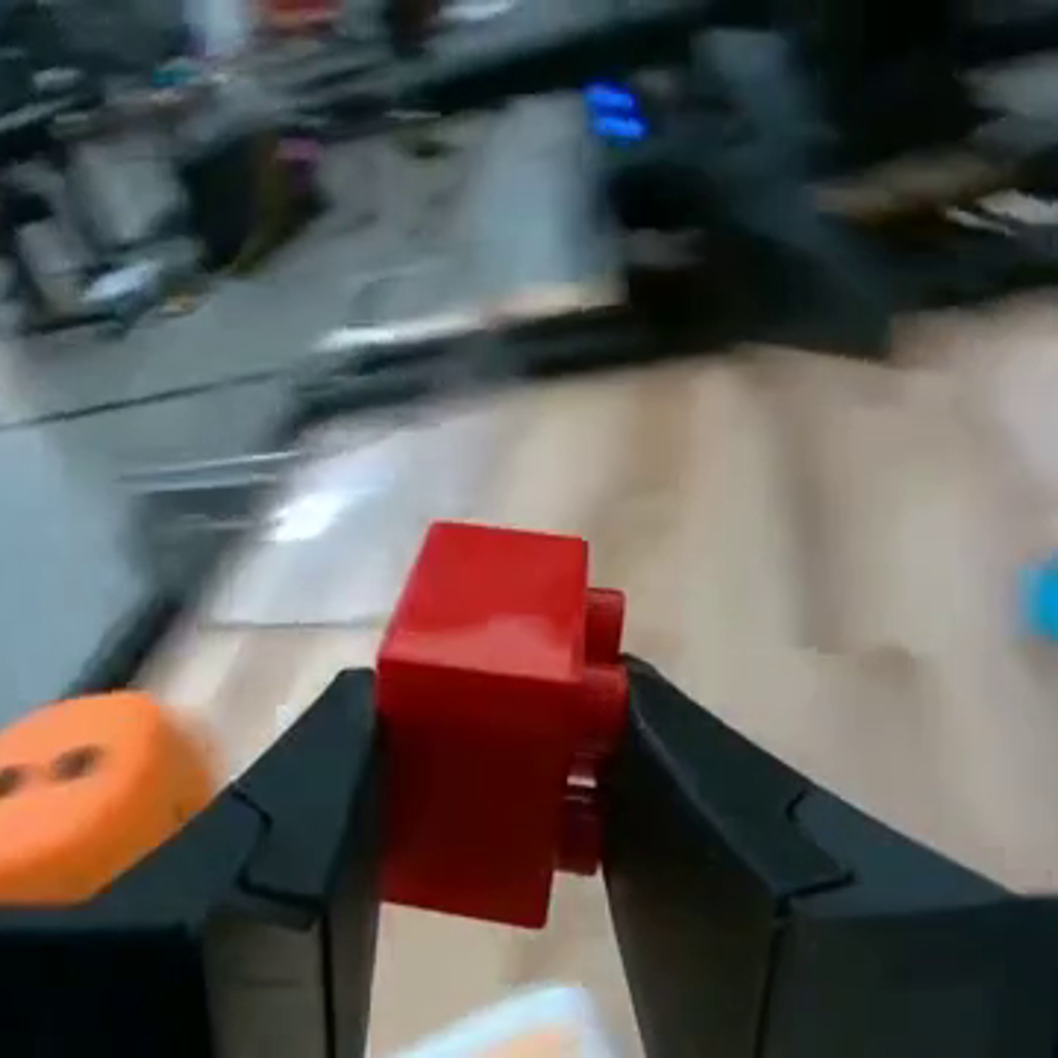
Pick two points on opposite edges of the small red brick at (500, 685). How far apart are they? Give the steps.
Actual span ≈ 4.3 cm
Edge pixels: (471, 918), (520, 530)
Span in the image = √((520 - 471)² + (918 - 530)²) = 391 px
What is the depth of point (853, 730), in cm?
32.6
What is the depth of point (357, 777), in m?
0.077
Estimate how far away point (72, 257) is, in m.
4.310
